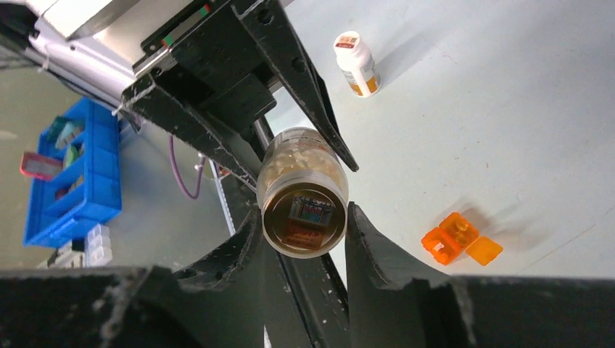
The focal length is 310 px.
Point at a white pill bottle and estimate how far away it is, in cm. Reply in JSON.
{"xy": [355, 59], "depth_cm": 44.4}
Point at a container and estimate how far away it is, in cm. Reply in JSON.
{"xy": [302, 193], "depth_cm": 13.4}
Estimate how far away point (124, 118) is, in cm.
83.6
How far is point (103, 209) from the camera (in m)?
0.66
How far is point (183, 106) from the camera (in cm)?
17.1
